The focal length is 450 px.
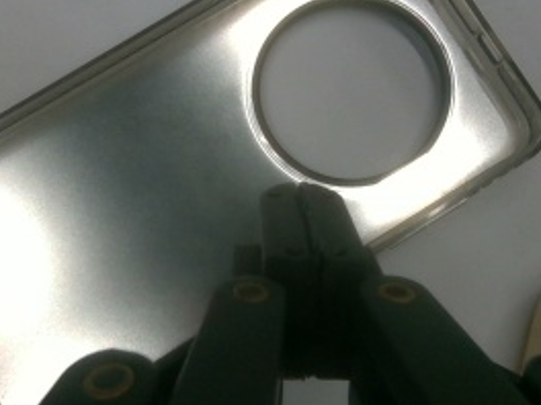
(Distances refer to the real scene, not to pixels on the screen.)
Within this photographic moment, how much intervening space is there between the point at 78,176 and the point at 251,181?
48 mm

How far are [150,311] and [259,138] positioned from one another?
56mm

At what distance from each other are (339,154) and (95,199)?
0.226ft

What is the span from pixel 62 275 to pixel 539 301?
13.0 cm

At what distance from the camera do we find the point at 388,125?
0.126 metres

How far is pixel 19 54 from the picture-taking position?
12.4 centimetres

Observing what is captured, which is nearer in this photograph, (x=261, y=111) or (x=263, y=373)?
(x=263, y=373)

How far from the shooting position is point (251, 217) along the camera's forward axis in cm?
12.3

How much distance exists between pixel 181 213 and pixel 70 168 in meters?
0.034

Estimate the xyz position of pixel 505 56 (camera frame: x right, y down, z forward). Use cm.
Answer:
(6.6, -4.2, 12.6)

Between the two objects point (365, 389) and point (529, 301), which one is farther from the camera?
point (529, 301)

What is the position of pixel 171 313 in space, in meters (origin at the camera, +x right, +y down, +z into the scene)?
(-0.027, 0.030, 0.121)

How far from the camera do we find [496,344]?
12.3cm

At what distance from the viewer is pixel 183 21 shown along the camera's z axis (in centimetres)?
12.5

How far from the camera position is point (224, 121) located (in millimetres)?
124

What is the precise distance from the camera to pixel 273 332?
6.1cm

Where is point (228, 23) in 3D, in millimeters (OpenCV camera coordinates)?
(-12, -51, 125)

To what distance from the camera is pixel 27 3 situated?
12.5 cm

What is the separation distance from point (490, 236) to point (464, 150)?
0.025 metres

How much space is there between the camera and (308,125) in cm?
12.5

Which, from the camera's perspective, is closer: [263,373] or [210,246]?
[263,373]
